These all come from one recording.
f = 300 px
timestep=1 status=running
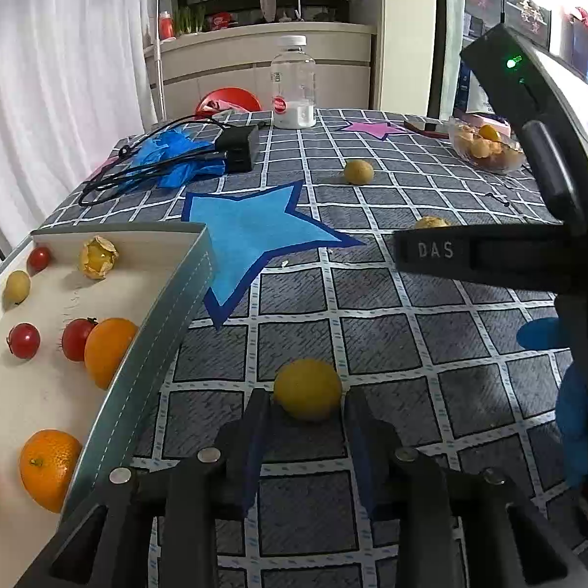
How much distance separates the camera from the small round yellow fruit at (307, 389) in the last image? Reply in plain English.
I'd say 11.0 centimetres.
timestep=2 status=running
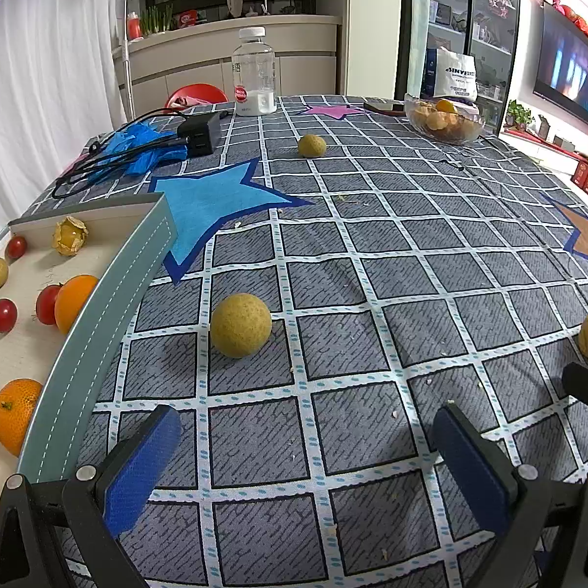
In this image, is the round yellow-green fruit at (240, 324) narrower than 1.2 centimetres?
no
